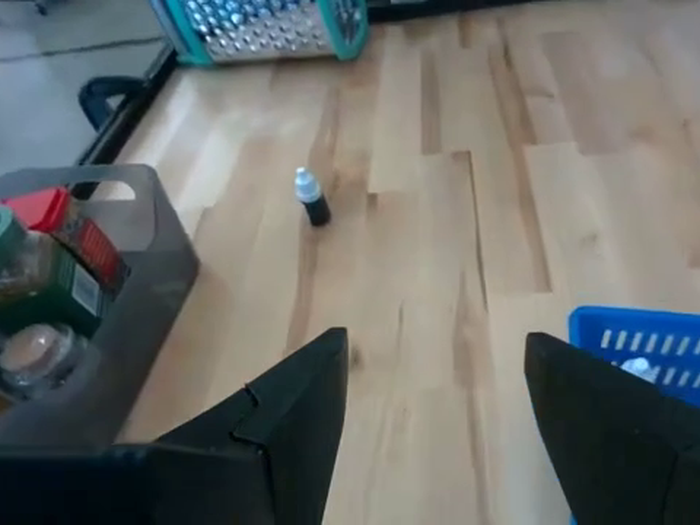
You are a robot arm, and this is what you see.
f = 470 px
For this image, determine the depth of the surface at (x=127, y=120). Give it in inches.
roughly 21.2 inches

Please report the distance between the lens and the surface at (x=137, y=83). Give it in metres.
roughly 0.559 metres

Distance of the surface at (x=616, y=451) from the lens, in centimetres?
roughly 6.7 centimetres

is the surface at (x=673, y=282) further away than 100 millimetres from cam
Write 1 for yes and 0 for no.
1

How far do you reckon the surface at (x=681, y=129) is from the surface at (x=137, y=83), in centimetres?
roughly 55.7 centimetres

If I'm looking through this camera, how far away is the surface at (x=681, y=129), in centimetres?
roughly 36.7 centimetres

